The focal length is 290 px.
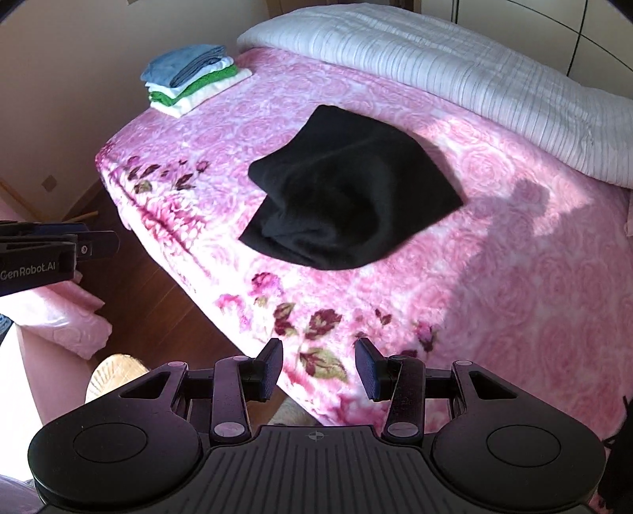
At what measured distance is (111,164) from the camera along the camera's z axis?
27.28 inches

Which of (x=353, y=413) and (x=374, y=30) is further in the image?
(x=374, y=30)

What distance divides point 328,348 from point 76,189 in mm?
1840

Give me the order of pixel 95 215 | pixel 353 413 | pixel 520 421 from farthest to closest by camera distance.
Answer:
1. pixel 95 215
2. pixel 353 413
3. pixel 520 421

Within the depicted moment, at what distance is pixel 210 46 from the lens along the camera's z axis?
699 millimetres

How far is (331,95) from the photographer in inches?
29.21

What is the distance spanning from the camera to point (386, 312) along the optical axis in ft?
1.453

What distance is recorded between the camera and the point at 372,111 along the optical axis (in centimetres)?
68.5

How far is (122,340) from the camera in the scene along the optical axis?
3.115 ft

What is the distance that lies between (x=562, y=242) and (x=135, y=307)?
1370mm

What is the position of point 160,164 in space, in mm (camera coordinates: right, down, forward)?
(-414, -294, 667)

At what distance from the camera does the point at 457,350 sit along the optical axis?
1.308 ft

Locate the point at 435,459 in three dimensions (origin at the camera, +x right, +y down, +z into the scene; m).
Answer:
(0.024, 0.036, 0.046)

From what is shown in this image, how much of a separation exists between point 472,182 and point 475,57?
0.511 meters

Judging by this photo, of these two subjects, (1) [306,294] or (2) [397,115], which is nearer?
(1) [306,294]

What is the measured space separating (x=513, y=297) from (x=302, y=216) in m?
0.382

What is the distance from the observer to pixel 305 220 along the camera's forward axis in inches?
17.19

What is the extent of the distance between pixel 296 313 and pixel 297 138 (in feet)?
1.366

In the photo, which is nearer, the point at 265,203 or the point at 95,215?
the point at 265,203

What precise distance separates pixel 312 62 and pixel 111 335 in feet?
4.261

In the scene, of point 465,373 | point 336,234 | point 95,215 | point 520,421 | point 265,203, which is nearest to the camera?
point 520,421

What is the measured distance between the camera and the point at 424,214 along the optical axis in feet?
1.664

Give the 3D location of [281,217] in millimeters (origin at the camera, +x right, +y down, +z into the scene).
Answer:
(-54, -90, 451)
